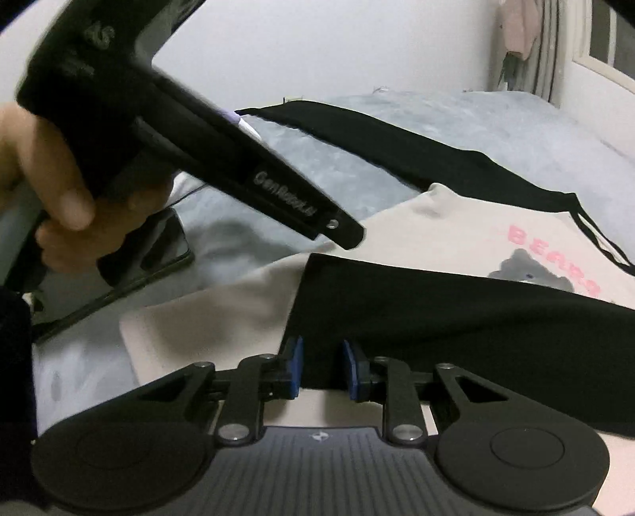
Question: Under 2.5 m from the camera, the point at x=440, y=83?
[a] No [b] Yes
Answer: [b] Yes

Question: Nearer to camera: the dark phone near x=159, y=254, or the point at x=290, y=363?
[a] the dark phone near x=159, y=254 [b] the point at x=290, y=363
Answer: [b] the point at x=290, y=363

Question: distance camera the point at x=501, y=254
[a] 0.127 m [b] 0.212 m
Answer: [b] 0.212 m

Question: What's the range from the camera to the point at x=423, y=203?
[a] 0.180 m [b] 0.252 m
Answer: [b] 0.252 m

